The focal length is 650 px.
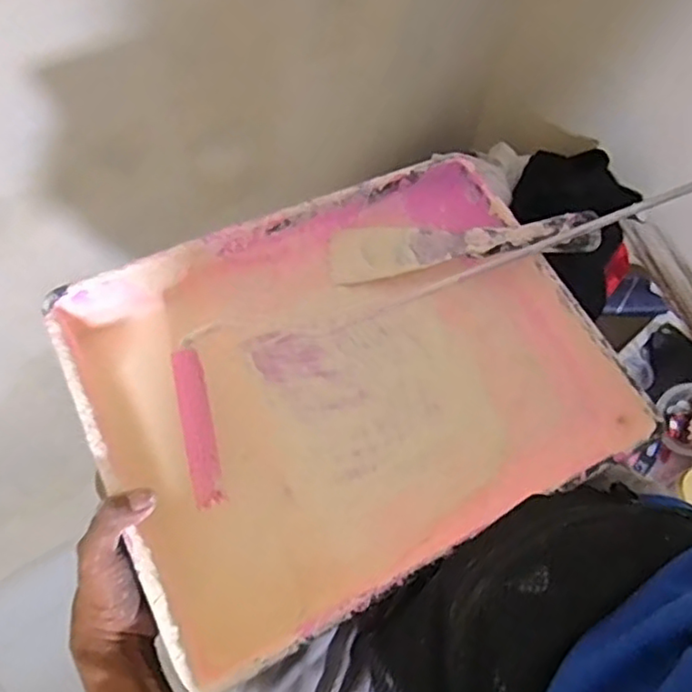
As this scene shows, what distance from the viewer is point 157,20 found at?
2.573ft

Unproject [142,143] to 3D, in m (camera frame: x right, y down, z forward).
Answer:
(-0.278, -0.276, 0.888)

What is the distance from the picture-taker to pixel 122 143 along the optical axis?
862 mm

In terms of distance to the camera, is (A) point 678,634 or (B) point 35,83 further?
(B) point 35,83

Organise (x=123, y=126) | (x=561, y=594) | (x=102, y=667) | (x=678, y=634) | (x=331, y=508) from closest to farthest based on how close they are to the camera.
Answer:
(x=678, y=634) → (x=561, y=594) → (x=102, y=667) → (x=331, y=508) → (x=123, y=126)

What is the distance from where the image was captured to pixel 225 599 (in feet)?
1.458

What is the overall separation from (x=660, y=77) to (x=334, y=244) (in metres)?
0.881

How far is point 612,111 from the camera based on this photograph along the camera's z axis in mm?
1197

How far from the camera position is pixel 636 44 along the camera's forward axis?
3.485ft

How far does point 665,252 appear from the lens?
3.860ft

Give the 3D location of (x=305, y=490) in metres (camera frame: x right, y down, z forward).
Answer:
(-0.028, 0.103, 0.462)

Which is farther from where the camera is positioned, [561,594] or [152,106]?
[152,106]

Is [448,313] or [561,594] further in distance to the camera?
[448,313]

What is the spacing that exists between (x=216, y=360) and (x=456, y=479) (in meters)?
0.198

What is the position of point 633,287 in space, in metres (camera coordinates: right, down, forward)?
(0.563, -0.114, 1.279)

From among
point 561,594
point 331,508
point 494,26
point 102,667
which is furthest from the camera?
point 494,26

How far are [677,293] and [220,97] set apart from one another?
0.889m

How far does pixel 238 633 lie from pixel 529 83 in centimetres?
105.9

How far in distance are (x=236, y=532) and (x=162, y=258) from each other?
0.203m

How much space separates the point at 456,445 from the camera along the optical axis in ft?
1.539

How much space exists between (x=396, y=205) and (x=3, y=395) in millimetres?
931

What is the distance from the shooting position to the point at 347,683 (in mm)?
418

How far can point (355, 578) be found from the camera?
431 millimetres
